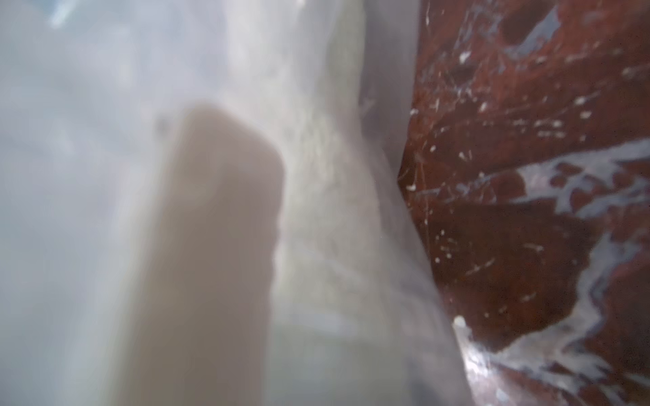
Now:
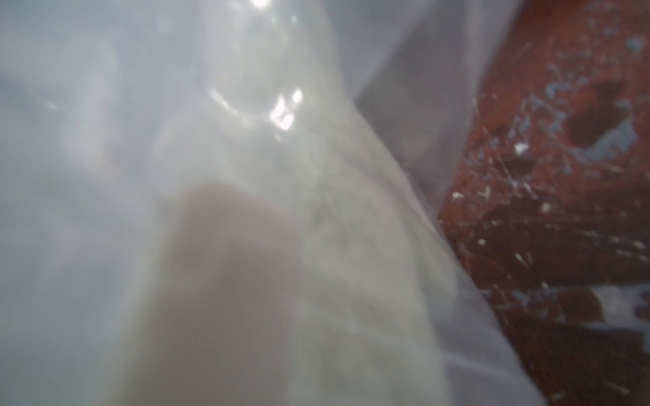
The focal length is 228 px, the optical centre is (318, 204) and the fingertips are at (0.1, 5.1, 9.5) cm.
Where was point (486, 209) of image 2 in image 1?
[436, 119]
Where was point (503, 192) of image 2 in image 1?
[449, 101]
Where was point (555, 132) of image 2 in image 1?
[493, 35]
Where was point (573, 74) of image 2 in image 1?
out of view
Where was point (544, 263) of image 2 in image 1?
[481, 156]
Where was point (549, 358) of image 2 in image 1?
[484, 234]
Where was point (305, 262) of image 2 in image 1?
[286, 190]
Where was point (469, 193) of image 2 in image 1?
[423, 107]
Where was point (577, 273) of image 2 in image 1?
[506, 159]
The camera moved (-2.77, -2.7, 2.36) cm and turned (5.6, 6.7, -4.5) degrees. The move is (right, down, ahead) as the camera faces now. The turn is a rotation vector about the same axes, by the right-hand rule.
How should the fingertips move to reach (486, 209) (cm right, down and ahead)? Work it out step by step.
Same point in image 1: (436, 119)
Lens distortion: small
With the camera's turn undone = (436, 119) rotated by (-5.6, -6.7, 4.5) degrees = (406, 155)
Parallax in x = 406 - 486 = -80 px
Pixels from centre = 406 - 318 = 88 px
Depth = (focal length * move right - pixels from centre * move ahead) / parallax = (228 * (-2.77) - 88 * 2.36) / (-80) = (-631.56 - 207.68) / (-80) = -839.24 / (-80) = 10.5 cm
Right of the camera = (x - centre x) * depth / focal length = (486 - 318) * 10.5 / 228 = 7.7 cm
Down from the camera = (y - centre y) * depth / focal length = (209 - 204) * 10.5 / 228 = 0.2 cm
From the fingertips = (right, down, depth) - fingertips = (7.7, 0.2, 10.5) - (0.1, 5.1, 9.5) = (7.6, -4.9, 1.0) cm
Between the fingers? no
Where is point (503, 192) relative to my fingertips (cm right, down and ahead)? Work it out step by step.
Same point in image 1: (449, 101)
Lens distortion: small
With the camera's turn undone = (449, 101) rotated by (-5.6, -6.7, 4.5) degrees = (418, 140)
Parallax in x = 418 - 503 = -85 px
Pixels from centre = 418 - 318 = 100 px
Depth = (focal length * move right - pixels from centre * move ahead) / parallax = (228 * (-2.77) - 100 * 2.36) / (-85) = (-631.56 - 236) / (-85) = -867.56 / (-85) = 10.2 cm
Right of the camera = (x - centre x) * depth / focal length = (503 - 318) * 10.2 / 228 = 8.3 cm
Down from the camera = (y - centre y) * depth / focal length = (192 - 204) * 10.2 / 228 = -0.5 cm
From the fingertips = (right, down, depth) - fingertips = (8.3, -0.5, 10.2) - (0.1, 5.1, 9.5) = (8.2, -5.6, 0.7) cm
Between the fingers? no
